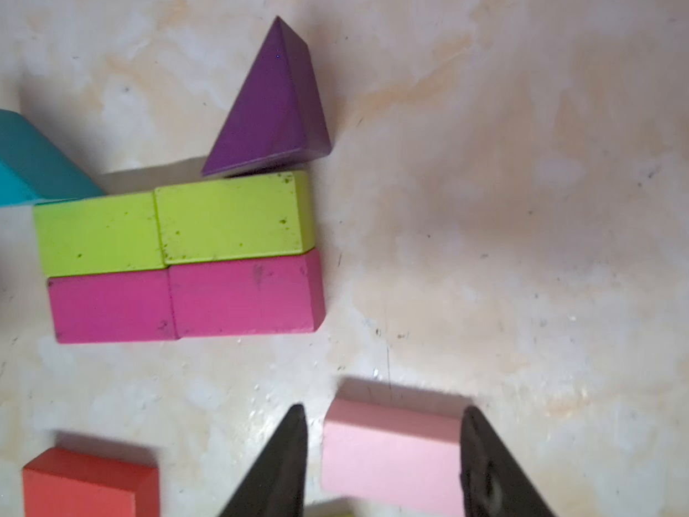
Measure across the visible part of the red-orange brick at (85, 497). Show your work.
True size ≈ 6.5 cm
Endpoints: (23, 485), (159, 513)
Apparent size = √((159 - 23)² + (513 - 485)²) = 139 px
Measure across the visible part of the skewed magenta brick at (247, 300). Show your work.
True size ≈ 2.8 cm
Endpoints: (243, 260), (252, 334)
Apparent size = √((252 - 243)² + (334 - 260)²) = 75 px
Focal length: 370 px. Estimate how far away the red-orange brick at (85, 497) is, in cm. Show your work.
Distance from the camera = focal length · true size / apparent size = 370 · 6.5 / 139 = 17.3 cm
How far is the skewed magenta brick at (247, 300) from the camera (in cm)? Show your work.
Distance from the camera = focal length · true size / apparent size = 370 · 2.8 / 75 = 13.8 cm
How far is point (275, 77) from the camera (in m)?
0.122
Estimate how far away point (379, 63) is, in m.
0.145
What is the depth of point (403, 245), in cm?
15.0
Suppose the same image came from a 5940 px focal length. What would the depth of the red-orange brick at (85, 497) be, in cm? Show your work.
Distance from the camera = focal length · true size / apparent size = 5940 · 6.5 / 139 = 277.8 cm
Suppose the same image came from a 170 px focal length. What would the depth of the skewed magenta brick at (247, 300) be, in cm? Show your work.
Distance from the camera = focal length · true size / apparent size = 170 · 2.8 / 75 = 6.3 cm
